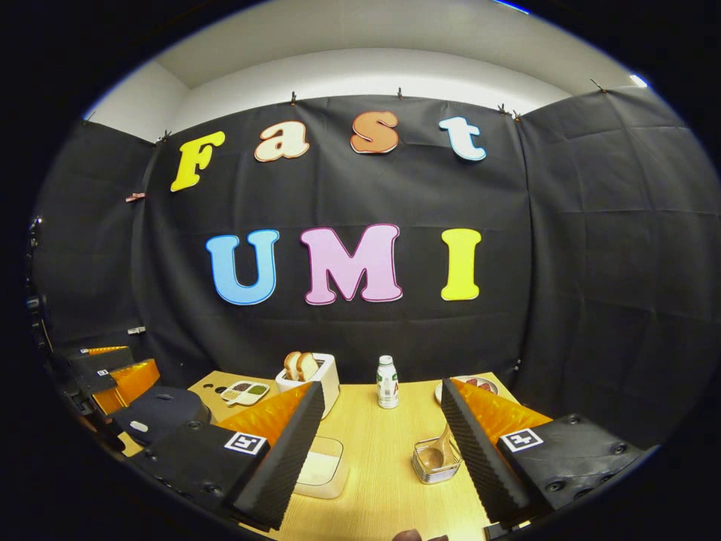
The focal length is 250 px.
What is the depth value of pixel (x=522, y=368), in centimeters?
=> About 87.4 centimeters
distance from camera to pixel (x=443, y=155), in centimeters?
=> About 88.8 centimeters
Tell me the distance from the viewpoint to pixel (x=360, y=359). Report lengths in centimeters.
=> About 88.6 centimeters
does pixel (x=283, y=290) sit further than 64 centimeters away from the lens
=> Yes
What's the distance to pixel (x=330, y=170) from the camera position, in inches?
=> About 34.6 inches
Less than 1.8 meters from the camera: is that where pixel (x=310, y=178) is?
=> Yes
